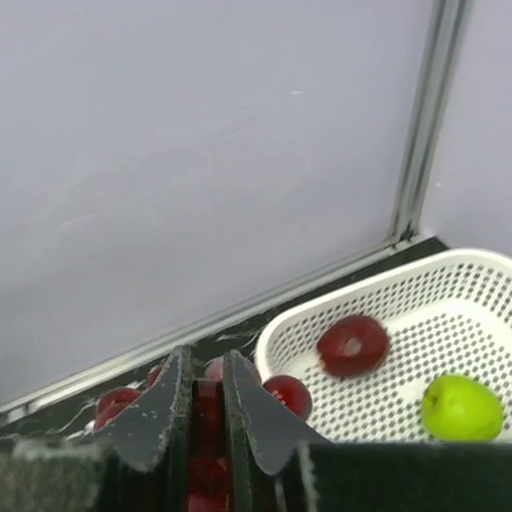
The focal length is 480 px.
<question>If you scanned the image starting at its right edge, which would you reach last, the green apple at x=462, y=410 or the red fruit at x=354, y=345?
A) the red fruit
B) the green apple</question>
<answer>A</answer>
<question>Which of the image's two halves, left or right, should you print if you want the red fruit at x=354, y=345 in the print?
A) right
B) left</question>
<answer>A</answer>
